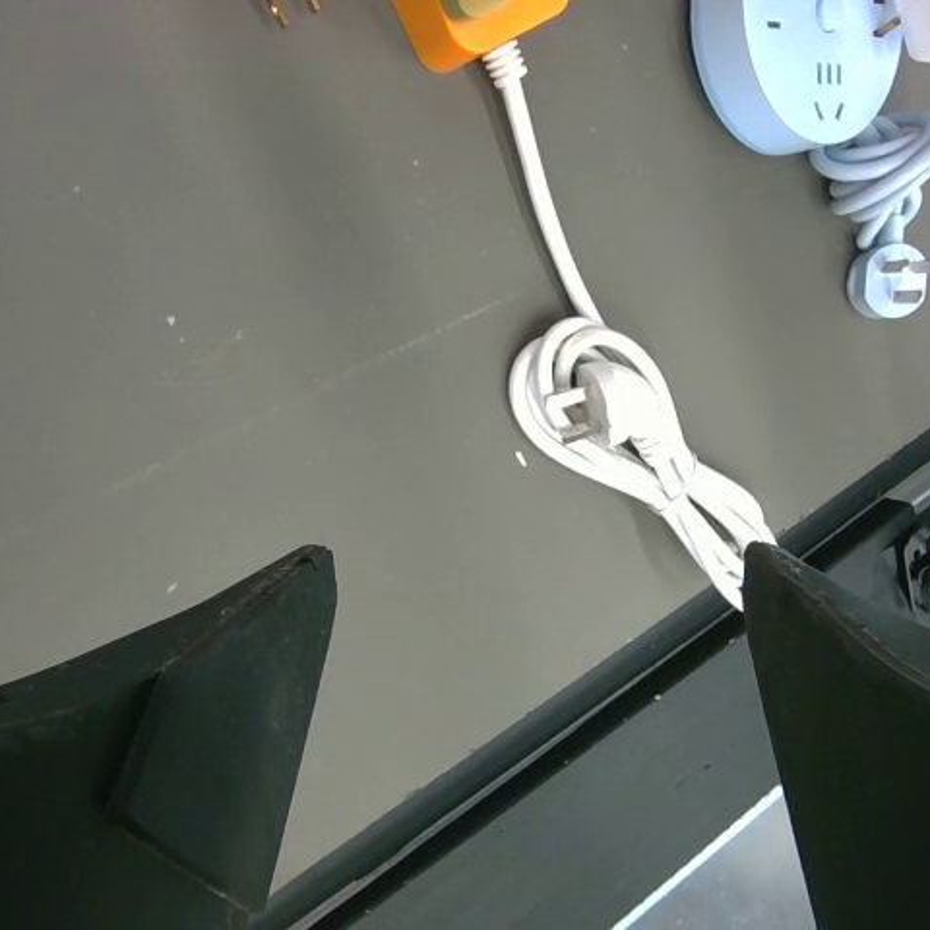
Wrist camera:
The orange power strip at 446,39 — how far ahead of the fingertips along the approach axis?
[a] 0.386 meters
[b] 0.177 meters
[b]

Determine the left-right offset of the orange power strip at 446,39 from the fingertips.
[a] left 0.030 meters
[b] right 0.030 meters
[a]

